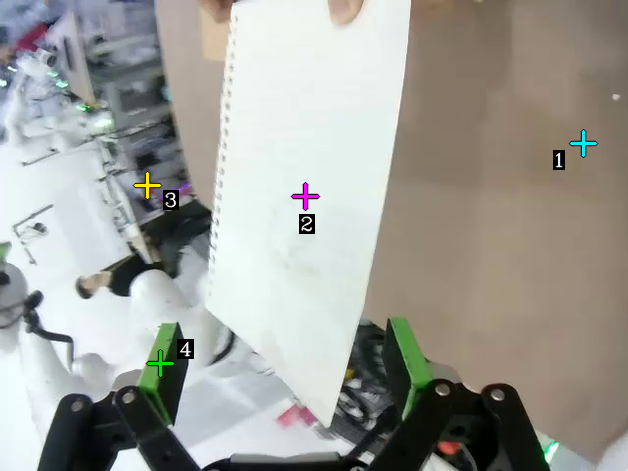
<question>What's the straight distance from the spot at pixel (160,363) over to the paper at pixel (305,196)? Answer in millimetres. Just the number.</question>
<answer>95</answer>
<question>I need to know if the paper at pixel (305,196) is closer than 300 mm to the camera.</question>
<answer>yes</answer>
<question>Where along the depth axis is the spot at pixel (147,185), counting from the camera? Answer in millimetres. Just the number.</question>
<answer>2760</answer>
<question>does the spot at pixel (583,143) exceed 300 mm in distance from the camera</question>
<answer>no</answer>
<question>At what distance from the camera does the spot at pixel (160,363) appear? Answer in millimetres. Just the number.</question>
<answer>115</answer>
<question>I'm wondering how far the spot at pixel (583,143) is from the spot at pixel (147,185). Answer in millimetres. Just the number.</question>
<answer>3050</answer>
